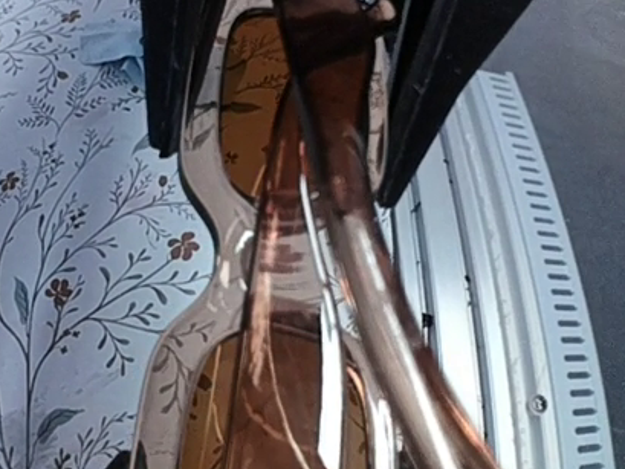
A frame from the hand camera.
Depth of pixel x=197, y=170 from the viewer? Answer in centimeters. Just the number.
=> 10.1
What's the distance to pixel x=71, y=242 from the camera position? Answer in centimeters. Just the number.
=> 27.1
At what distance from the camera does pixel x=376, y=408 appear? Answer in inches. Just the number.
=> 3.3
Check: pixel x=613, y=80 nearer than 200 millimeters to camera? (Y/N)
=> N
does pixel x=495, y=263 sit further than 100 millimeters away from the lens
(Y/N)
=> Y
